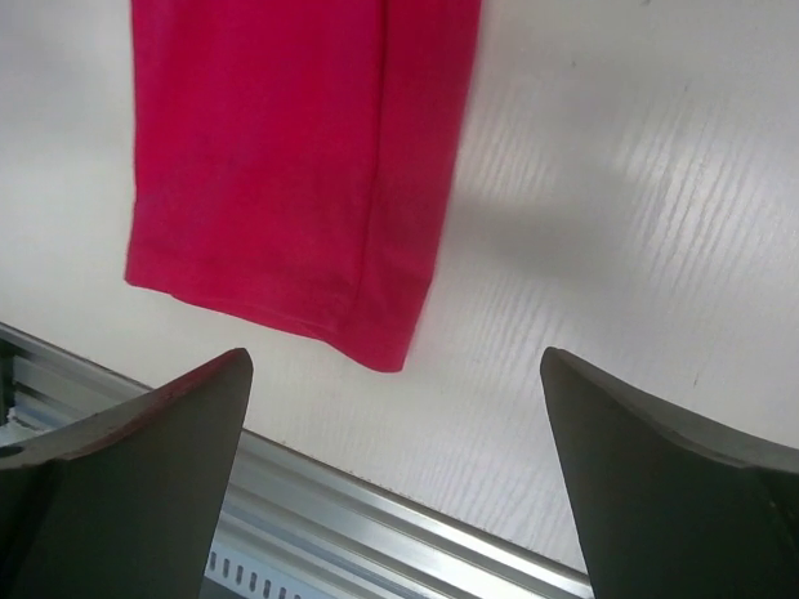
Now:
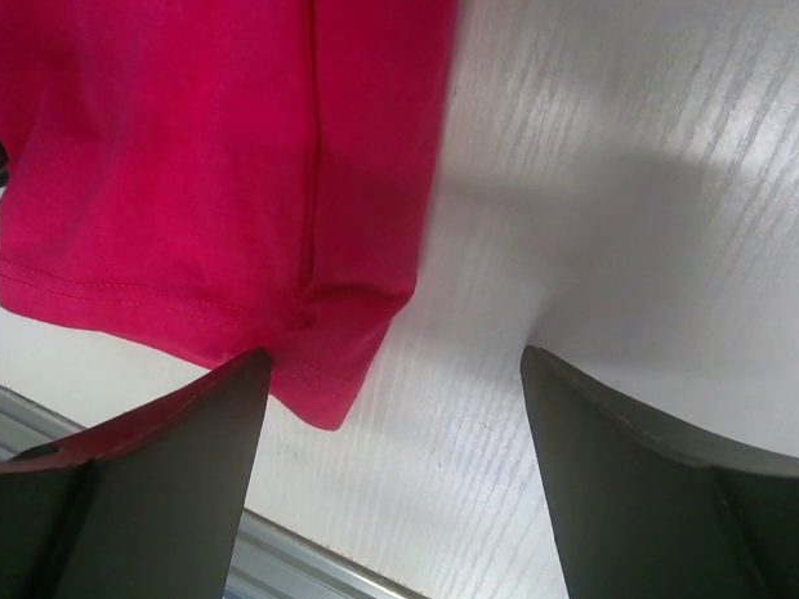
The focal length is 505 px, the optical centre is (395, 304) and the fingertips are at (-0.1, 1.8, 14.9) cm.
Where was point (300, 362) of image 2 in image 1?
[360, 324]
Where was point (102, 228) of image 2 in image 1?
[219, 224]
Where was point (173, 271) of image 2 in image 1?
[268, 255]
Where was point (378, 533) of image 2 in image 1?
[403, 461]
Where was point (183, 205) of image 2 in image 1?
[277, 209]
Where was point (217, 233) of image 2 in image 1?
[299, 228]
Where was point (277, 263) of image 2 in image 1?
[343, 251]
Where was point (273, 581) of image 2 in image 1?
[285, 501]
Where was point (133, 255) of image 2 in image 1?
[240, 243]
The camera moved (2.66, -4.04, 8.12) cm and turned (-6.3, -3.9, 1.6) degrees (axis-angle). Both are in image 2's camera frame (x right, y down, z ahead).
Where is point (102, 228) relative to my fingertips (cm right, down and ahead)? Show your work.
Match in image 1: (219, 224)
Lens distortion: small
With the camera's turn undone = (219, 224) rotated by (6.3, 3.9, -1.6) degrees = (250, 173)
Parallax in x = 250 - 102 = 148 px
Pixels from centre = 250 - 395 = -145 px
Depth = (focal length * move right - pixels from centre * move ahead) / parallax = (505 * 2.66 - (-145) * 8.12) / 148 = (1343.3 - (-1177.4)) / 148 = 2520.7 / 148 = 17.0 cm
Right of the camera = (x - centre x) * depth / focal length = (102 - 395) * 17.0 / 505 = -9.9 cm
Down from the camera = (y - centre y) * depth / focal length = (228 - 304) * 17.0 / 505 = -2.6 cm
Offset = (right, down, depth) - fingertips = (-9.9, -2.6, 17.0) - (-0.1, 1.8, 14.9) = (-9.8, -4.4, 2.1) cm
Is that point where the fingertips would close? no
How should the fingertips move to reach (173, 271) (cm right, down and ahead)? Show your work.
Match in image 1: (268, 255)
Lens distortion: small
With the camera's turn undone = (268, 255) rotated by (6.3, 3.9, -1.6) degrees = (300, 202)
Parallax in x = 300 - 173 = 127 px
Pixels from centre = 300 - 395 = -95 px
Depth = (focal length * move right - pixels from centre * move ahead) / parallax = (505 * 2.66 - (-95) * 8.12) / 127 = (1343.3 - (-771.4)) / 127 = 2114.7 / 127 = 16.7 cm
Right of the camera = (x - centre x) * depth / focal length = (173 - 395) * 16.7 / 505 = -7.3 cm
Down from the camera = (y - centre y) * depth / focal length = (271 - 304) * 16.7 / 505 = -1.1 cm
Offset = (right, down, depth) - fingertips = (-7.3, -1.1, 16.7) - (-0.1, 1.8, 14.9) = (-7.2, -2.9, 1.8) cm
Is that point where the fingertips would close? no
